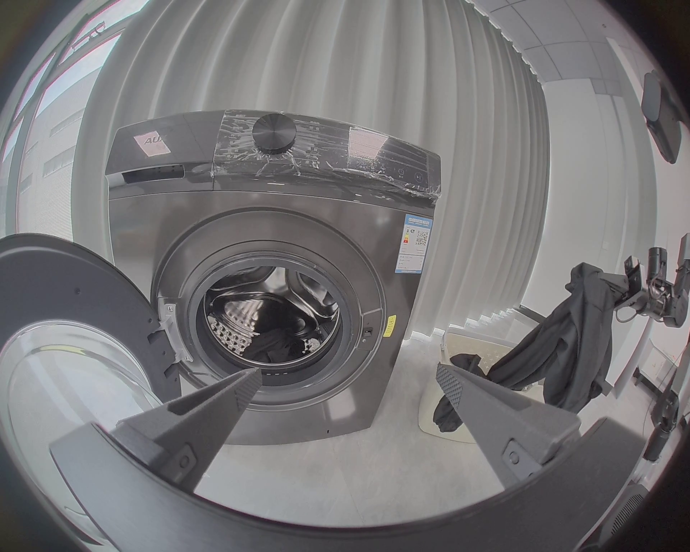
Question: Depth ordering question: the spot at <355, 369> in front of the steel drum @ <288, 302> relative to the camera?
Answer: Yes

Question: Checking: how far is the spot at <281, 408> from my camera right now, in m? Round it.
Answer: About 0.39 m

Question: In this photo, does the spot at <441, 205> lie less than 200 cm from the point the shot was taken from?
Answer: Yes

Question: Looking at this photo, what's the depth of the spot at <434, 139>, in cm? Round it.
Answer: About 74 cm

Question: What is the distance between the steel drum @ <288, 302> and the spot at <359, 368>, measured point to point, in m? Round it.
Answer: About 0.34 m

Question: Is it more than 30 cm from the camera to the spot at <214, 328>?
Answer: Yes

